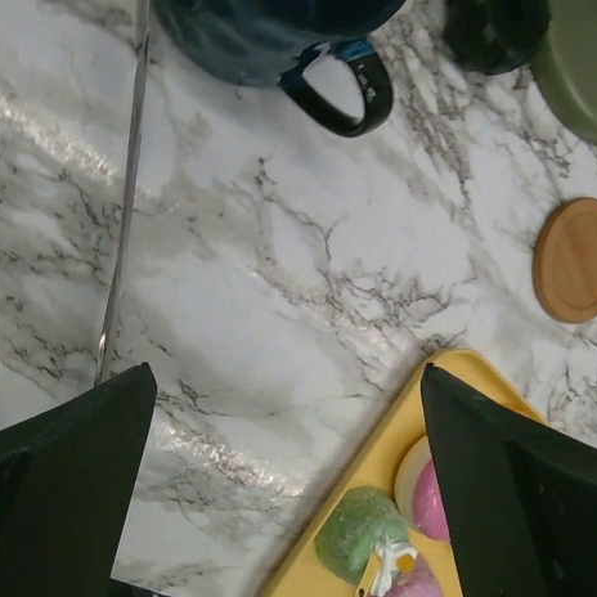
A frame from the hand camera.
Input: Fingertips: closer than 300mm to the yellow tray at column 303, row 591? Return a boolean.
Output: true
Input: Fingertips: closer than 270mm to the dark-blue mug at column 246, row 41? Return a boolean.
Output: true
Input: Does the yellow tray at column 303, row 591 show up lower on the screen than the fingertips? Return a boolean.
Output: true
